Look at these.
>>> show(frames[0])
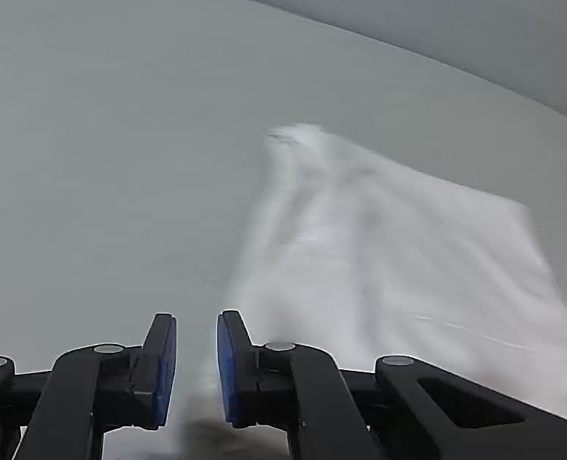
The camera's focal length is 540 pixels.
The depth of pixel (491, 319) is 32.1 cm.
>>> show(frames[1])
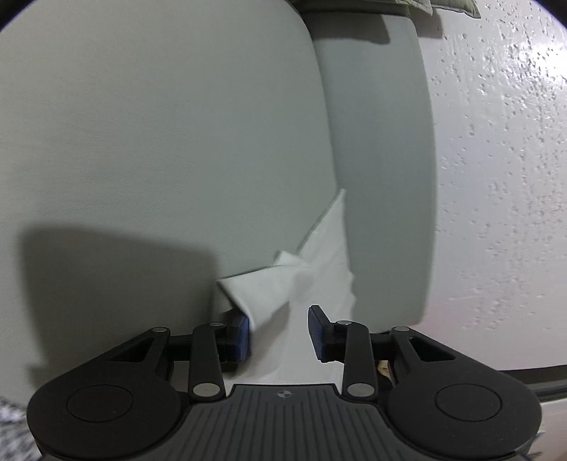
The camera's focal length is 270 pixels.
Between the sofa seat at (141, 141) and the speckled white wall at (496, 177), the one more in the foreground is the sofa seat.
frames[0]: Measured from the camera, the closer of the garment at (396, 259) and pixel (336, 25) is the garment at (396, 259).
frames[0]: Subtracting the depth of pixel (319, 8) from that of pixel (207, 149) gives -24.9 cm.
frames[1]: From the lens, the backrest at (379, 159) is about 54.6 cm away.
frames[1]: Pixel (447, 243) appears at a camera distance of 64.4 cm.
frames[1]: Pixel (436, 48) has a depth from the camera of 45.5 cm.
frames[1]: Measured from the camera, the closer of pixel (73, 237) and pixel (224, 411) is pixel (224, 411).
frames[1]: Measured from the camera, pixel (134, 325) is 10.4 cm away.
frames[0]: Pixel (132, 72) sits 40.9 cm from the camera.
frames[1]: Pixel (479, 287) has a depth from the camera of 74.4 cm.
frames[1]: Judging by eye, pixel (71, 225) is 7.6 cm from the camera.
